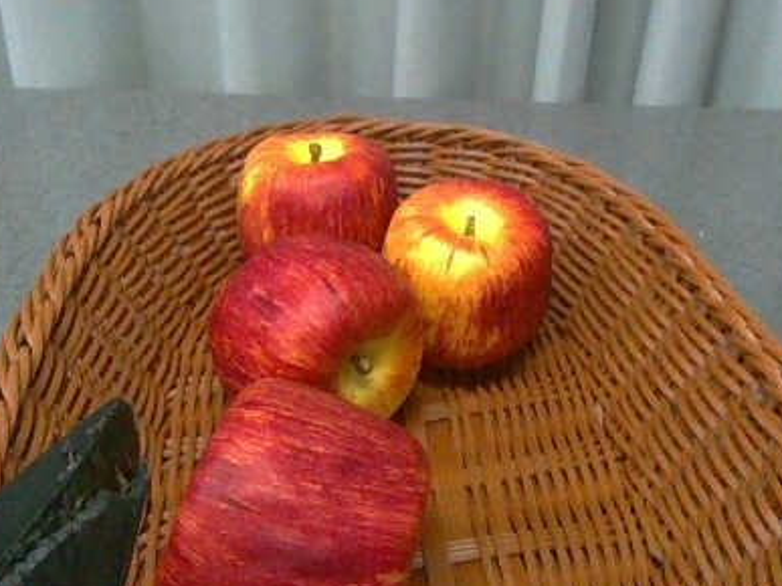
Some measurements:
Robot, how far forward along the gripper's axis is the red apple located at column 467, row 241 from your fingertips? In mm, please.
Approx. 176 millimeters.
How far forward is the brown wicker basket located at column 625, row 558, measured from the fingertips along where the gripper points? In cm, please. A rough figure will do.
That'd be 9 centimeters.
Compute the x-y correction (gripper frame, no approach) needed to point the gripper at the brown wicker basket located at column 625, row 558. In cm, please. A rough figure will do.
The gripper should go 6 centimeters right and 14 centimeters down.
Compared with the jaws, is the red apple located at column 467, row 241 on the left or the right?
Easy: right.
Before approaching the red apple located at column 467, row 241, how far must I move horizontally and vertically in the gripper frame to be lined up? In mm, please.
The in-plane displacement from the gripper axis to the red apple located at column 467, row 241 amounts to 20 millimeters right and 78 millimeters down.
